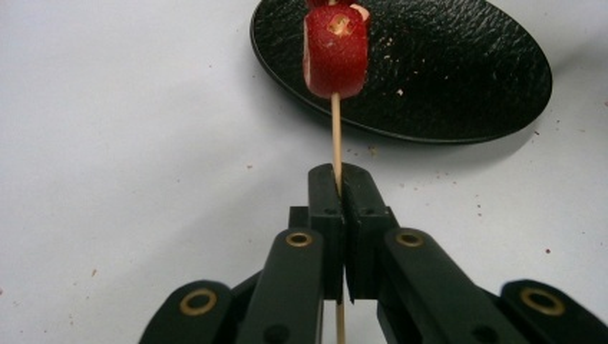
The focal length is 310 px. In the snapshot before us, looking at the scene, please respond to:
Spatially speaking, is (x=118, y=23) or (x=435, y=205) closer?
(x=435, y=205)

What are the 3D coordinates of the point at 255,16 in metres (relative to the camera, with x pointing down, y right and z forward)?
(-0.109, -0.034, 0.218)

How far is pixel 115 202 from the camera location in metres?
0.152

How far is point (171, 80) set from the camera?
0.207 meters

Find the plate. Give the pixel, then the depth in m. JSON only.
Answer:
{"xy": [443, 70], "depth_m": 0.221}

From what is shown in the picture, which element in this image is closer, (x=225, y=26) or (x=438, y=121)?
(x=438, y=121)

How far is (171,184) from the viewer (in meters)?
0.161

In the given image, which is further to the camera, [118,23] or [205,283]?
[118,23]

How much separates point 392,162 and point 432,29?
0.467 feet

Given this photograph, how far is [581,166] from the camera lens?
0.619 feet

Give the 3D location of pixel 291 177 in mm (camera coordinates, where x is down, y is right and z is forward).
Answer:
(3, -7, 169)

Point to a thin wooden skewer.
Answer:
(334,135)

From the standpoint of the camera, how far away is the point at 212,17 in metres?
0.256

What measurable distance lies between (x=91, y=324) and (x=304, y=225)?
0.102m

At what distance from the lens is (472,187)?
17.4cm

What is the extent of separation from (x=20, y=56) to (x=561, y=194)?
0.353m

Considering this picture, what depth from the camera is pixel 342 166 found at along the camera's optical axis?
106 mm

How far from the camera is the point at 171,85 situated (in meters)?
0.205

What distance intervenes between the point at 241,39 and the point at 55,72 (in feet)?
0.418
